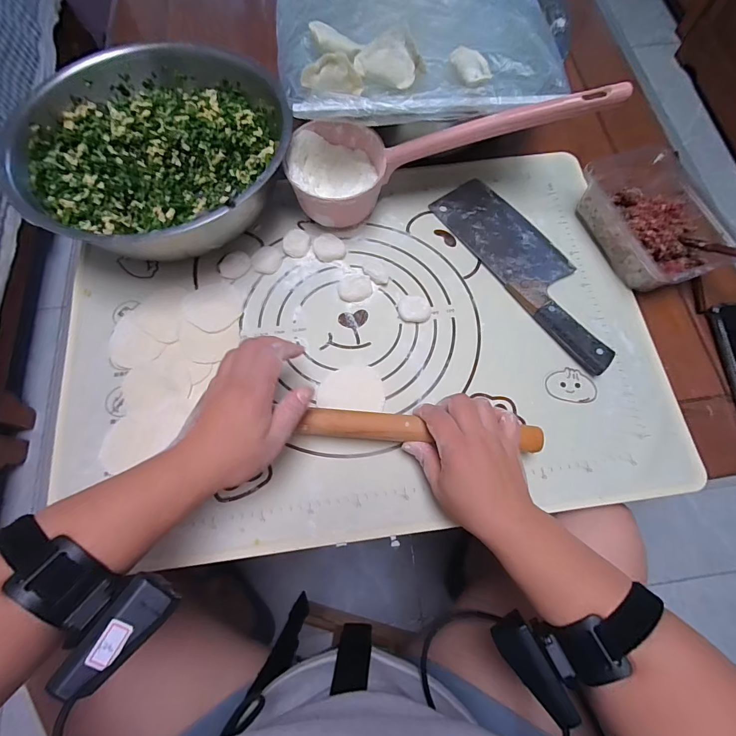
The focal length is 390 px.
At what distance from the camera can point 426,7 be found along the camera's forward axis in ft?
1.53

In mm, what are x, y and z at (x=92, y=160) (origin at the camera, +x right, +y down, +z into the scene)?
(-329, -248, 462)

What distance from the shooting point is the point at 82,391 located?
1.378 ft

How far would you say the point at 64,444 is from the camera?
0.41m

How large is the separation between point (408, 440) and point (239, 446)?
0.511ft

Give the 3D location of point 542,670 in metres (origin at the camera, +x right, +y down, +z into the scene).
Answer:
(0.128, 0.222, 0.284)

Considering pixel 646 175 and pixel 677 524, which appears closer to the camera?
pixel 646 175

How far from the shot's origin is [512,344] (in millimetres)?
442

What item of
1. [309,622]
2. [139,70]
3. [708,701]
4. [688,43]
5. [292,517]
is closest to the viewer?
[708,701]

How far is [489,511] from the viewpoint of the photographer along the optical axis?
0.32 metres

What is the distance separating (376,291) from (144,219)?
299mm

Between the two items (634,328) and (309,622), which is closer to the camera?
(634,328)

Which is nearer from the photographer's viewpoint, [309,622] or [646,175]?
[646,175]

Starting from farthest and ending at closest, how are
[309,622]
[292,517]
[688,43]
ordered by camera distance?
[688,43] > [309,622] > [292,517]

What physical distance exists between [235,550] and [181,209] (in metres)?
0.41

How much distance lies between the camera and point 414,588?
2.648ft

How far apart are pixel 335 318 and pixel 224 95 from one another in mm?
332

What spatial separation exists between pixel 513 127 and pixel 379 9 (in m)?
0.23

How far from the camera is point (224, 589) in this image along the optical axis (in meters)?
0.69

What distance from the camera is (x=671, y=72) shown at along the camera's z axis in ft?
4.30

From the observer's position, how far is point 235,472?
0.969 feet

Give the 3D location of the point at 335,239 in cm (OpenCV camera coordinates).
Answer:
(-4.0, -15.8, 47.6)

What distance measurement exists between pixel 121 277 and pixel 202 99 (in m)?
0.25
